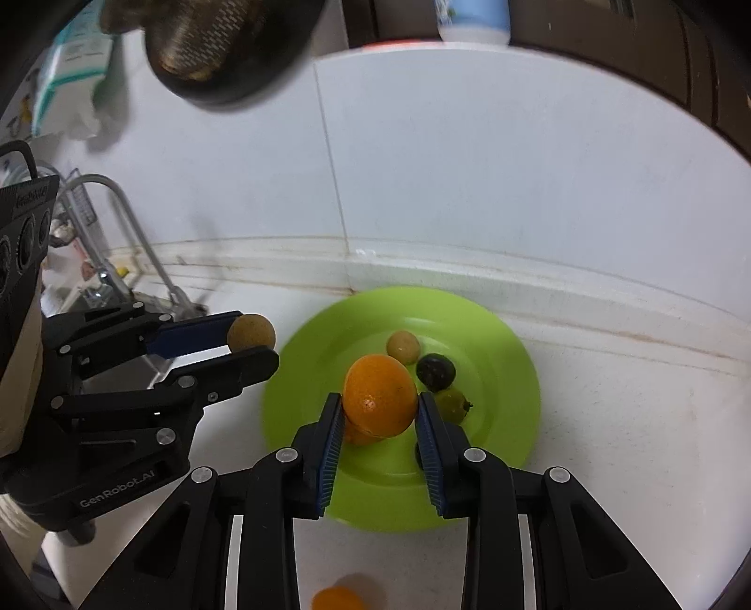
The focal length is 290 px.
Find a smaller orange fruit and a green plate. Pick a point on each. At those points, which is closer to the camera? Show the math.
Smaller orange fruit: pixel (379, 394), depth ≈ 10.7 cm
Green plate: pixel (379, 488), depth ≈ 16.8 cm
Depths: 10.7 < 16.8
Closer: smaller orange fruit
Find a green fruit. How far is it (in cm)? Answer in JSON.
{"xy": [452, 405], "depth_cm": 18.7}
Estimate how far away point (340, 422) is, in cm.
10.8
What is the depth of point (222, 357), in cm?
11.4
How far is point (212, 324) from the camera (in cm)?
13.6
